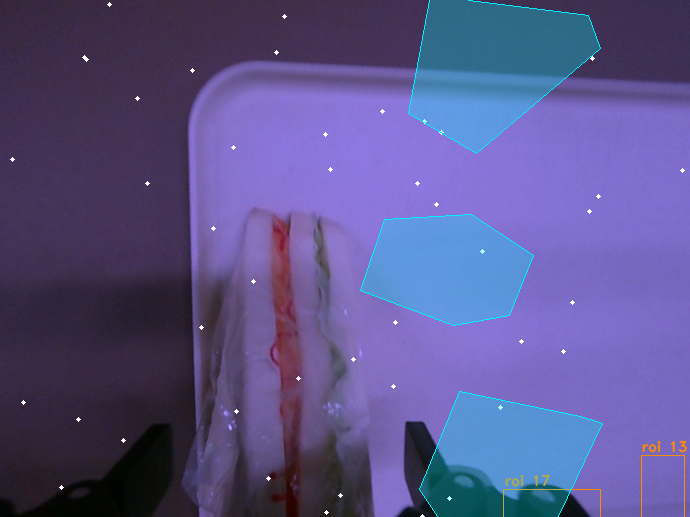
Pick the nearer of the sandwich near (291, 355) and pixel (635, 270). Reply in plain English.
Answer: Looks like the sandwich near (291, 355).
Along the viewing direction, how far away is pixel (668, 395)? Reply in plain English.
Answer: It's roughly 25.6 cm from the lens.
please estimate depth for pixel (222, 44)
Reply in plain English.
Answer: Pixel (222, 44) sits about 21.3 cm away.
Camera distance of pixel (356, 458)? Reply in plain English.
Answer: Pixel (356, 458) sits about 14.9 cm away.
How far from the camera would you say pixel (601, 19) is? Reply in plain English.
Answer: Its depth is about 23.6 cm.
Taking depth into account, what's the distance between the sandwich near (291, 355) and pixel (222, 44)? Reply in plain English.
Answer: They're about 16.2 cm apart.
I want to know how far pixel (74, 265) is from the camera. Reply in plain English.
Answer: 20.9 cm or so.
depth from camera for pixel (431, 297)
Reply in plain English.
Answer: Estimated at 23.3 cm.
